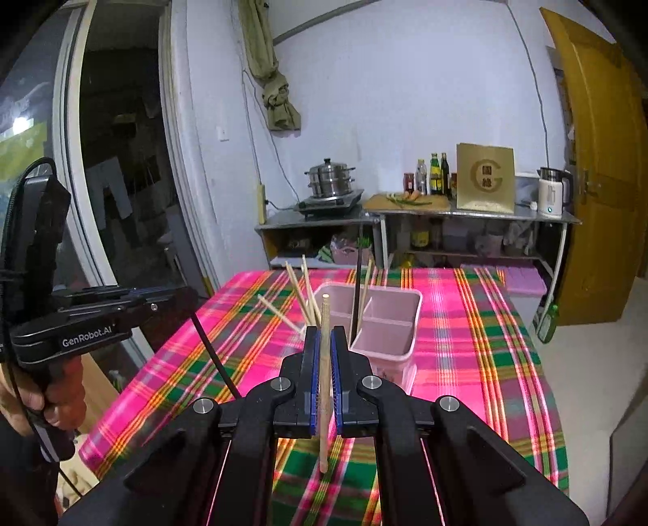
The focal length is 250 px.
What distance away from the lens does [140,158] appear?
2.139m

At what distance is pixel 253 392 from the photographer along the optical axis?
73 millimetres

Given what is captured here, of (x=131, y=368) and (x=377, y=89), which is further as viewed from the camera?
(x=377, y=89)

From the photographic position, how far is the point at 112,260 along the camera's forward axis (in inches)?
87.50

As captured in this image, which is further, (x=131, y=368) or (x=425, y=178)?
(x=425, y=178)

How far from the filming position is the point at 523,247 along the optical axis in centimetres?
115.6

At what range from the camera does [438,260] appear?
4.916ft

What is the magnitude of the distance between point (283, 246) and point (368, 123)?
0.988 meters

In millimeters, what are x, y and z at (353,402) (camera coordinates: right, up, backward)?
(10, -42, -72)

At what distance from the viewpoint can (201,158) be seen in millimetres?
1058

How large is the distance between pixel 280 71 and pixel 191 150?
3.164 feet

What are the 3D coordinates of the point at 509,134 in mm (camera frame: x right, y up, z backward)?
(1141, 834, -1019)

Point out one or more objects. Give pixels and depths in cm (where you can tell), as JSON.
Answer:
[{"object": "wooden chopstick", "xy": [324, 388]}, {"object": "pink divided utensil holder", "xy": [389, 323], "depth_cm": 29.5}]

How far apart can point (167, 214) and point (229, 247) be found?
3.063 feet

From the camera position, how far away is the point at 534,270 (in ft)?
3.631

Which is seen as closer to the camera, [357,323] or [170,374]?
[357,323]

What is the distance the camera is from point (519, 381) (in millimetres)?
265

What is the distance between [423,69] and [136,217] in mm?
3266
